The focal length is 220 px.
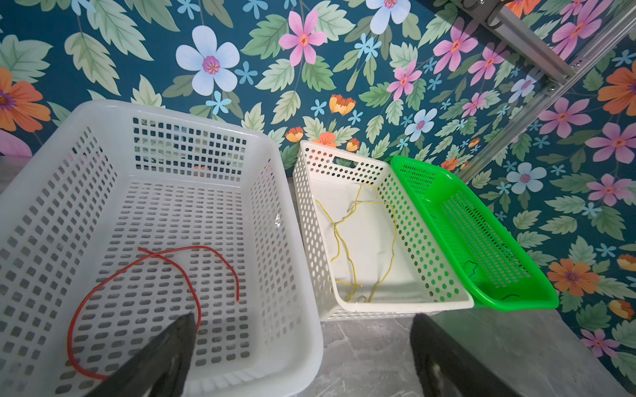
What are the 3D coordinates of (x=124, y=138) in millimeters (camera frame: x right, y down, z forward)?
(-271, -85, 329)

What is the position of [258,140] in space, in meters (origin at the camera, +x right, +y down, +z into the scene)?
(-0.086, -0.098, 0.391)

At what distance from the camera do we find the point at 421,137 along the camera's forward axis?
60.3 centimetres

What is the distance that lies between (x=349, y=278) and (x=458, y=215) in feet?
1.440

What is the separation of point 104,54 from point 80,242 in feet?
0.748

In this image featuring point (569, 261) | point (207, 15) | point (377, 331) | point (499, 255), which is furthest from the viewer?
point (569, 261)

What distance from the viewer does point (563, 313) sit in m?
0.608

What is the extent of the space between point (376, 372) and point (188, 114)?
45.5cm

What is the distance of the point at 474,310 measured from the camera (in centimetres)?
47.0

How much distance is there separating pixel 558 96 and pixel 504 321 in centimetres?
59.0

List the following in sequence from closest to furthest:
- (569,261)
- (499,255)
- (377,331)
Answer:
(377,331) → (499,255) → (569,261)

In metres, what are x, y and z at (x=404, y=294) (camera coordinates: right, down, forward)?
(0.182, 0.168, 0.418)

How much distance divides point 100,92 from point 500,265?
836 millimetres

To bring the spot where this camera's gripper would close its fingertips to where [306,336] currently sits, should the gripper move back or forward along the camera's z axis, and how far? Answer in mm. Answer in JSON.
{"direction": "forward", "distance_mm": 111}

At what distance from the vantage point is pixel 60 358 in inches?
8.14

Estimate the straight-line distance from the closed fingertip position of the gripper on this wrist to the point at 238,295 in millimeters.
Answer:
233

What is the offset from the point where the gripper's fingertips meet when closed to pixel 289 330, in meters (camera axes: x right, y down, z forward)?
(-0.019, 0.077, 0.137)

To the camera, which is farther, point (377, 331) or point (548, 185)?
point (548, 185)

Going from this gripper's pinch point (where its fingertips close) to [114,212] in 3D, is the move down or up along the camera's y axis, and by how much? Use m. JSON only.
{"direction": "up", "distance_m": 0.033}

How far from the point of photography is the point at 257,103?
397 millimetres

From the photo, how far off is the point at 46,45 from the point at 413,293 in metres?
0.644

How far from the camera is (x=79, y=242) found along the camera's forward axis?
0.262 meters

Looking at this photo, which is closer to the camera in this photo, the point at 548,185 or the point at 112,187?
the point at 112,187

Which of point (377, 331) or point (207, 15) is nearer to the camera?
point (207, 15)

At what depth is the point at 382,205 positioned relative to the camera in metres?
0.578

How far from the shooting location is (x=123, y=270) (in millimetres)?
270

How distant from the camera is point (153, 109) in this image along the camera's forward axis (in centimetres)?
32.8
